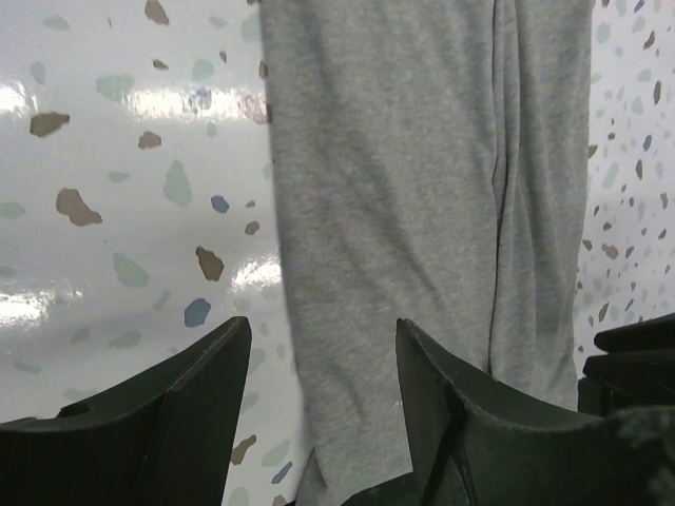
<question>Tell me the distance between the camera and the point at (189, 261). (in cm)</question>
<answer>20.4cm</answer>
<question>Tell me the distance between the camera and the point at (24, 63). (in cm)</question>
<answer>16.1cm</answer>
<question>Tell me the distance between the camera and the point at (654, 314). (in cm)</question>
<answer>44.7cm</answer>
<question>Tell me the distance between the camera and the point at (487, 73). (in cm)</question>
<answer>25.3cm</answer>
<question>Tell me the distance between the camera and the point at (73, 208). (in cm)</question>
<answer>17.7cm</answer>
